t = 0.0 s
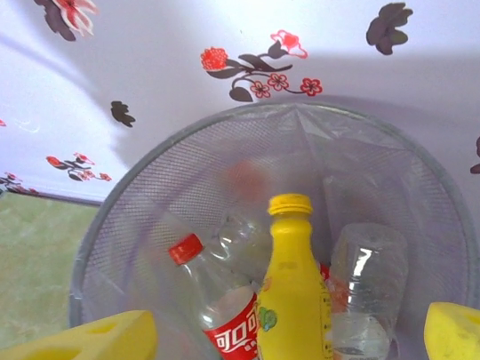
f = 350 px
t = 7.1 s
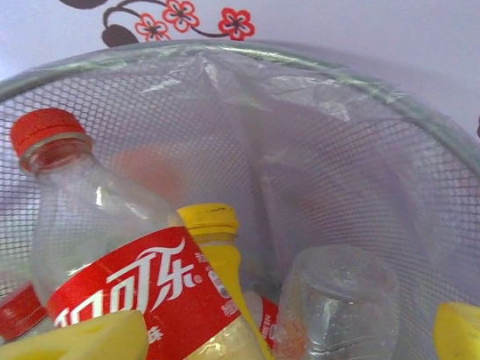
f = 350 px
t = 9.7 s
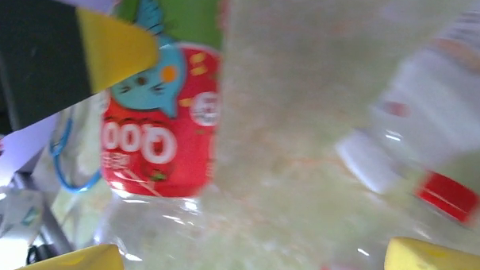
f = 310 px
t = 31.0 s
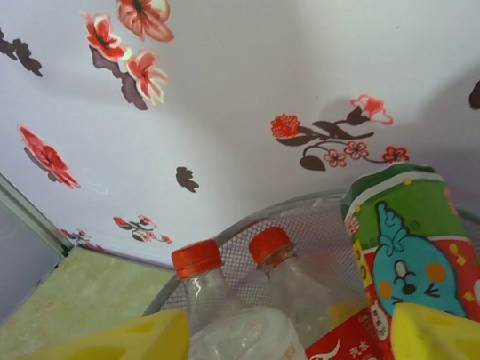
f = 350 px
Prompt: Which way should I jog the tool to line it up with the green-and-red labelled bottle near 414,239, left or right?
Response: right

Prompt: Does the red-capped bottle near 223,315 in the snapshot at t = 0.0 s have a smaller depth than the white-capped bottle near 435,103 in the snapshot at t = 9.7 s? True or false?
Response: false

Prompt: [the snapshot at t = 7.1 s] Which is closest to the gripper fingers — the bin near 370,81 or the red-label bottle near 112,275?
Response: the red-label bottle

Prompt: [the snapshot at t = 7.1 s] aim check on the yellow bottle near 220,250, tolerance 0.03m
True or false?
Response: false

